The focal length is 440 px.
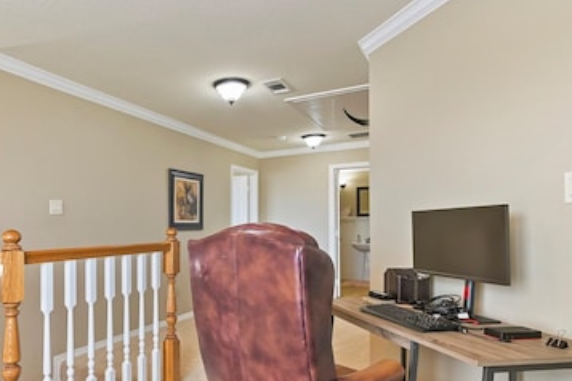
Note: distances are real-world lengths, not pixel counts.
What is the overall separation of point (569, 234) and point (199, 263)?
137 centimetres

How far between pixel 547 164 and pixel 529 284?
0.48 meters

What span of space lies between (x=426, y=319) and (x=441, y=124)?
43.6 inches

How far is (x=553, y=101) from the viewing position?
6.33ft

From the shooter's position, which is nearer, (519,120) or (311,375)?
(311,375)

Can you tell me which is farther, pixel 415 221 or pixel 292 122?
pixel 292 122

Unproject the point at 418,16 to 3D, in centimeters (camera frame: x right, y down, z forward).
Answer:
(70, -96, 271)

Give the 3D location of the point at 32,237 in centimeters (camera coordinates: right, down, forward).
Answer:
(-201, 37, 314)

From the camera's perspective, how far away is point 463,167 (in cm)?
235

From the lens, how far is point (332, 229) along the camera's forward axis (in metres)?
6.62

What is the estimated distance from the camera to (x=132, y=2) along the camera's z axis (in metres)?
2.40

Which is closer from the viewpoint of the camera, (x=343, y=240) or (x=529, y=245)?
(x=529, y=245)

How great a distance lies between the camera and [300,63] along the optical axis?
3.47 meters

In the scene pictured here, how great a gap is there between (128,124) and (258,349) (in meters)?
3.49

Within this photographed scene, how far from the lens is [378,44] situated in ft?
10.1

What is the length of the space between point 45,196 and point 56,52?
1136 mm

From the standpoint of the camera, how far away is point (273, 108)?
4671 millimetres

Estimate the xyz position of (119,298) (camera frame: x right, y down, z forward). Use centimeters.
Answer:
(-166, 108, 404)

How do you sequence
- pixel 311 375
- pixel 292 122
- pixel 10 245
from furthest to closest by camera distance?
pixel 292 122 → pixel 10 245 → pixel 311 375

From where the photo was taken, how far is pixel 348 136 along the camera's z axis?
6.07 metres

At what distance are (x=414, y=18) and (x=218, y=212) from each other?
3.86m

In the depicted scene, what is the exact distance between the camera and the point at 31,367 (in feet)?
9.86

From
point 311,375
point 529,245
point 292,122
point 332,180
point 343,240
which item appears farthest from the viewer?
point 343,240
